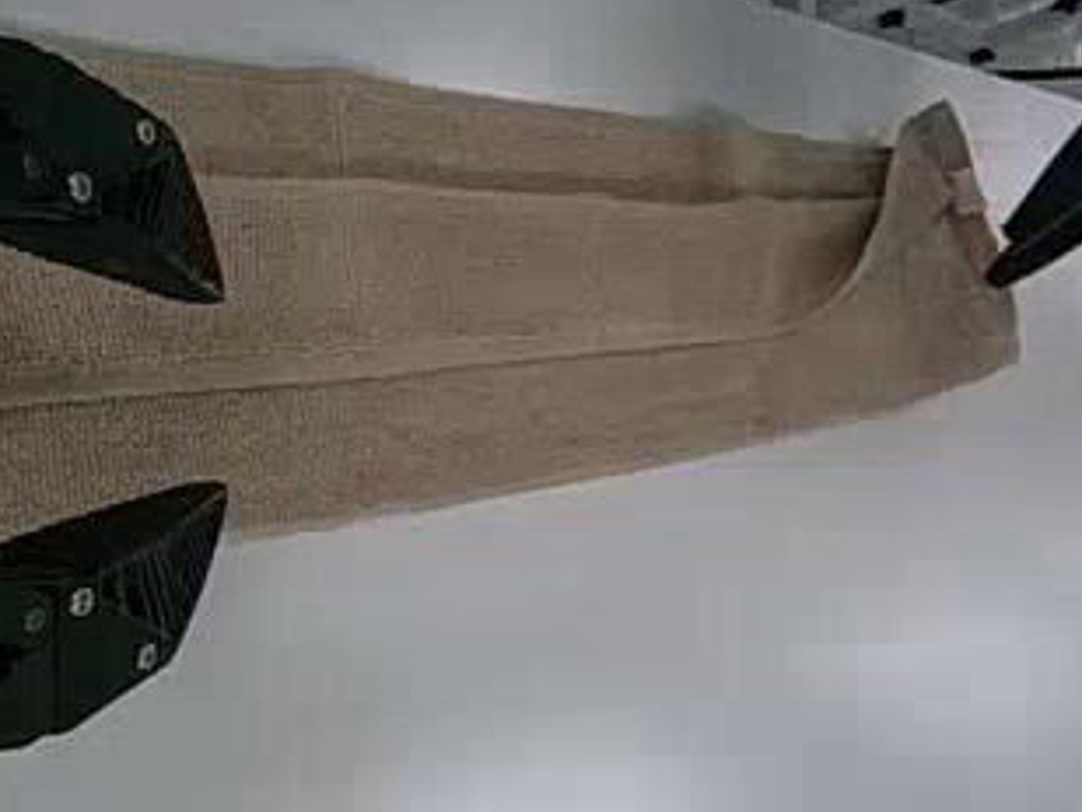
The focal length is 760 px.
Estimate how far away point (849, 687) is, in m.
0.412
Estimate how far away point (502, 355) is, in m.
0.285
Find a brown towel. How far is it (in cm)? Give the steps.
Location: (565, 295)
Opposite edges: (420, 90), (443, 503)
Apparent size = √((443 − 420)² + (503 − 90)²) = 414 px
Physical size ≈ 14.8 cm
Distance from the camera = focal length × physical size / apparent size = 760 × 14.8 / 414 = 27.2 cm
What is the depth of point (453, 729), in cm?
28.6
